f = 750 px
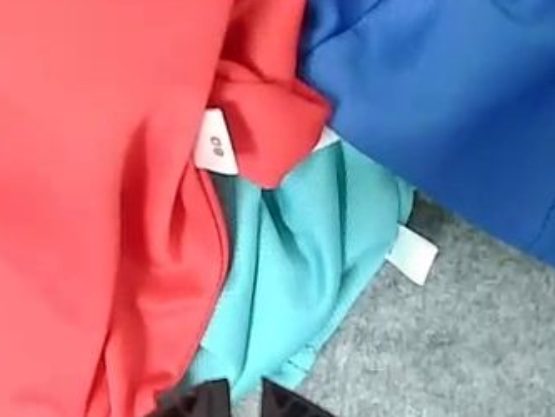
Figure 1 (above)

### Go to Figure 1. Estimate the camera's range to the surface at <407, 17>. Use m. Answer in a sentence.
The picture puts the surface at <407, 17> at a depth of 0.186 meters.

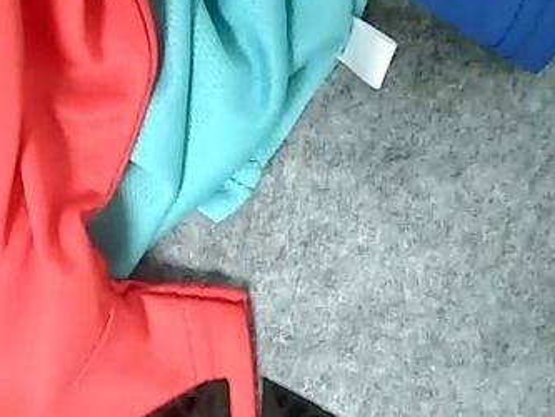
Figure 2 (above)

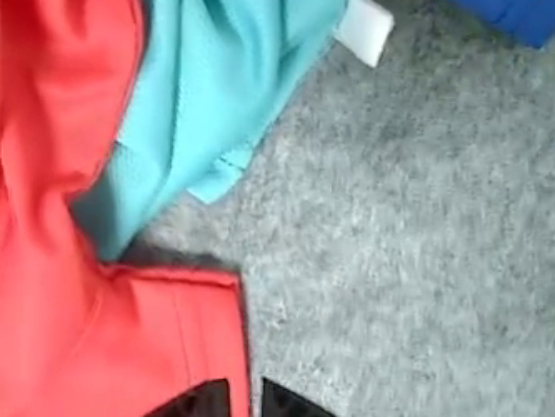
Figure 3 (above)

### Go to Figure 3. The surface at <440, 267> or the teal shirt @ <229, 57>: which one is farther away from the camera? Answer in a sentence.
Between the teal shirt @ <229, 57> and the surface at <440, 267>, the one that lies farther from the camera is the surface at <440, 267>.

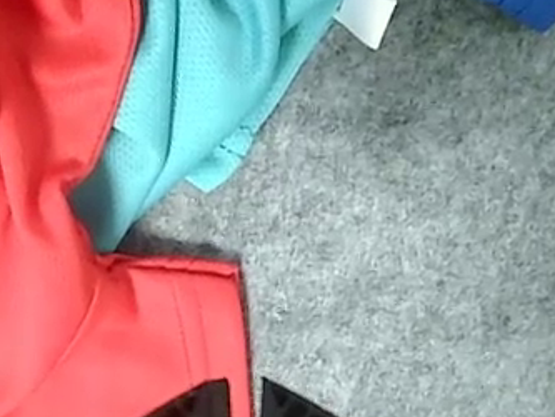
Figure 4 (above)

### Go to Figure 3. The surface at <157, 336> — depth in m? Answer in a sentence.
The surface at <157, 336> is at a depth of 0.202 meters.

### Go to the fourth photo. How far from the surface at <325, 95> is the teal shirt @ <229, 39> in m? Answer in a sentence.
The segment joining the teal shirt @ <229, 39> and the surface at <325, 95> has a length of 0.033 meters.

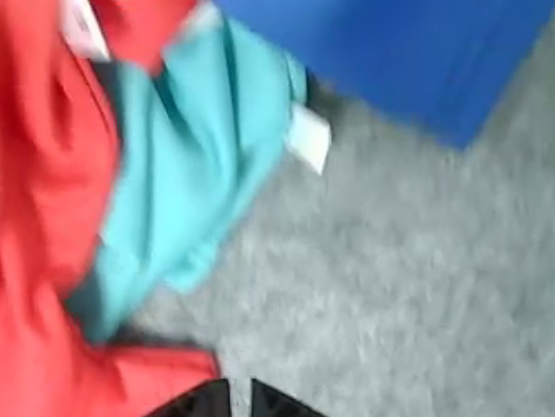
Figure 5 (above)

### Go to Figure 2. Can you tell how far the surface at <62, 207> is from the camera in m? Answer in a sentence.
The distance from the camera to the surface at <62, 207> comes out to 0.170 meters.

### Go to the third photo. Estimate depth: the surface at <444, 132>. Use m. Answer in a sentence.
From the lens, the surface at <444, 132> is about 0.194 meters away.

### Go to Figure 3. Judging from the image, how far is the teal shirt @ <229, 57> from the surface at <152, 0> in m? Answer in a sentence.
The estimated distance from the surface at <152, 0> to the teal shirt @ <229, 57> is 0.020 meters.

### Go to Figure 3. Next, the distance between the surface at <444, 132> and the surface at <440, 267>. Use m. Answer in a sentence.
From the surface at <444, 132> to the surface at <440, 267> it is 0.037 meters.

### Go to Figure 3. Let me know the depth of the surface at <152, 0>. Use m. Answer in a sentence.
Measured from the camera, the surface at <152, 0> is 0.159 meters away.

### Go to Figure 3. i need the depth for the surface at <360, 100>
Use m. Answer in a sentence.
The estimated depth of the surface at <360, 100> from the camera is 0.192 meters.

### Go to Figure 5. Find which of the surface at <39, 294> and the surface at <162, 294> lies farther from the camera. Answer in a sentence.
Of the two, the surface at <39, 294> and the surface at <162, 294>, the farther is the surface at <162, 294>.

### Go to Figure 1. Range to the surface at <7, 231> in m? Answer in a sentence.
The distance between the lens and the surface at <7, 231> is 0.170 meters.

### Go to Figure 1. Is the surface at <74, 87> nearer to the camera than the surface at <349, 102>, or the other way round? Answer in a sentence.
Between the surface at <349, 102> and the surface at <74, 87>, the one more in the foreground is the surface at <74, 87>.

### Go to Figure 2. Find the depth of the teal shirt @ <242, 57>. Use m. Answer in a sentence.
In camera coordinates, the teal shirt @ <242, 57> has a depth of 0.175 meters.

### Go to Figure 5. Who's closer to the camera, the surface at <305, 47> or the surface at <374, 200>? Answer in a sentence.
The surface at <305, 47> and the surface at <374, 200> differ in depth, and the closer of them is the surface at <305, 47>.

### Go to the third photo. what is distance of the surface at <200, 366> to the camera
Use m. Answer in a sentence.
The picture puts the surface at <200, 366> at a depth of 0.206 meters.

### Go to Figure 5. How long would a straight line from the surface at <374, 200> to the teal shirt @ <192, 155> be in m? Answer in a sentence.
The Euclidean distance from the surface at <374, 200> to the teal shirt @ <192, 155> measures 0.056 meters.

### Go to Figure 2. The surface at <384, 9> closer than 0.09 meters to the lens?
no

